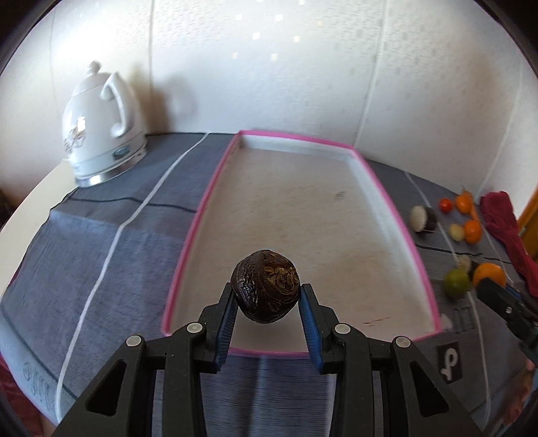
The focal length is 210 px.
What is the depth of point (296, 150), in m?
0.307
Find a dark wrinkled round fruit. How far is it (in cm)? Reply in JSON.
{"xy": [266, 278], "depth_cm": 10.1}
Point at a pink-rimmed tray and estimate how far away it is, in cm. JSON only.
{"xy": [307, 199], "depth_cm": 23.0}
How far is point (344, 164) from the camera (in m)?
0.306
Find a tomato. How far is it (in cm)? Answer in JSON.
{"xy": [443, 207], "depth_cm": 25.3}
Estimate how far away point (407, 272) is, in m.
0.156
